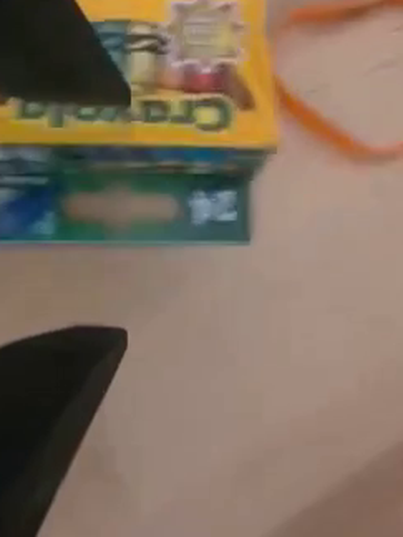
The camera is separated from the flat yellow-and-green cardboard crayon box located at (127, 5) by 11.9 cm.
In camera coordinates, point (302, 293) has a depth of 15.0 cm.
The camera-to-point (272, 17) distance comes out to 15.2 cm.
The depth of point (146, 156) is 12.6 cm.
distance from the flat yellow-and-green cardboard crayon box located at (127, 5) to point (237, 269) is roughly 7.4 cm
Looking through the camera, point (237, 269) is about 14.9 cm away.
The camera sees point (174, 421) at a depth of 14.6 cm.
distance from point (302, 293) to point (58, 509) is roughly 8.1 cm
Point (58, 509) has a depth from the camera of 14.2 cm.
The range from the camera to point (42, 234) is 14.2 cm.
